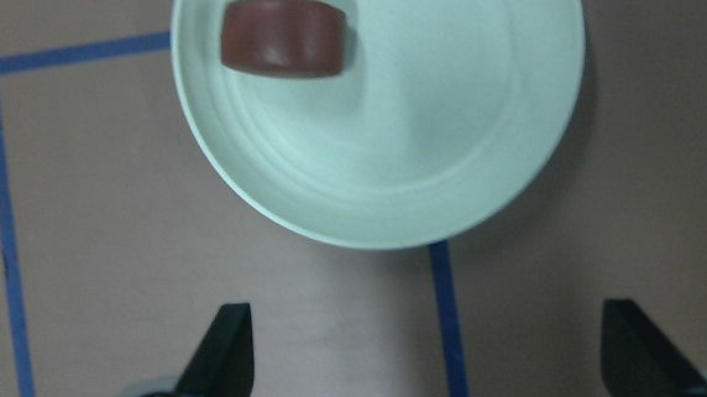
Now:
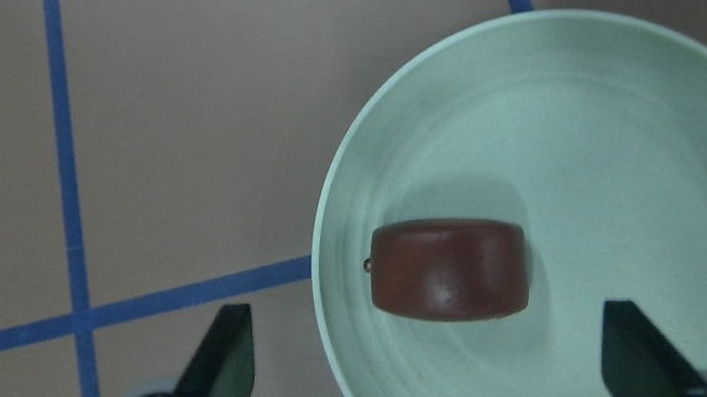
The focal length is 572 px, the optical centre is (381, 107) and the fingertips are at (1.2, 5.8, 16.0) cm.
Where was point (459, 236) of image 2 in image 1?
[287, 6]
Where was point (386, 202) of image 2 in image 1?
out of view
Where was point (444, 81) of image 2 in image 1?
out of view
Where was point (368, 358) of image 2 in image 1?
[217, 106]
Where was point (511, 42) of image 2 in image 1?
out of view
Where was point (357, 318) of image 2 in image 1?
[212, 77]
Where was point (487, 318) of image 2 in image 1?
[306, 76]
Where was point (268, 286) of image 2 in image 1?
[146, 51]
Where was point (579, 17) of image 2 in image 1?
out of view
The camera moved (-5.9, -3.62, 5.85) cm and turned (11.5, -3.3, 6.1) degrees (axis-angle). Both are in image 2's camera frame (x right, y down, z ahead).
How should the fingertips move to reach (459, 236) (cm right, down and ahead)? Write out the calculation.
In image 1: (287, 6)
Lens distortion: small
With the camera's turn undone = (287, 6) rotated by (-11.5, 3.3, -6.1) degrees = (318, 131)
Shift in x = 318 - 459 = -141 px
Pixels from centre = 318 - 381 = -63 px
Depth = (focal length × move right - pixels from centre × move ahead) / shift = (572 × (-5.9) - (-63) × 5.85) / (-141) = (-3374.8 - (-368.55)) / (-141) = -3006.25 / (-141) = 21.3 cm
Right of the camera = (x - centre x) × depth / focal length = (459 - 381) × 21.3 / 572 = 2.9 cm
Down from the camera = (y - centre y) × depth / focal length = (236 - 107) × 21.3 / 572 = 4.8 cm
Offset = (right, down, depth) - fingertips = (2.9, 4.8, 21.3) - (1.2, 5.8, 16.0) = (1.7, -1.0, 5.3) cm
Would closing now pinch that exact spot? no
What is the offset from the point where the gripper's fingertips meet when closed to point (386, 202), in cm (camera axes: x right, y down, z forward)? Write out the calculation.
In image 1: out of view, so can't triangulate
Estimated depth ≈ 25.2 cm
Right of the camera = (x - centre x) × depth / focal length = (386 - 381) × 25.2 / 572 = 0.2 cm
Down from the camera = (y - centre y) × depth / focal length = (202 - 107) × 25.2 / 572 = 4.2 cm
Offset = (right, down, depth) - fingertips = (0.2, 4.2, 25.2) - (1.2, 5.8, 16.0) = (-1.0, -1.6, 9.2) cm
Would closing now pinch that exact spot? no
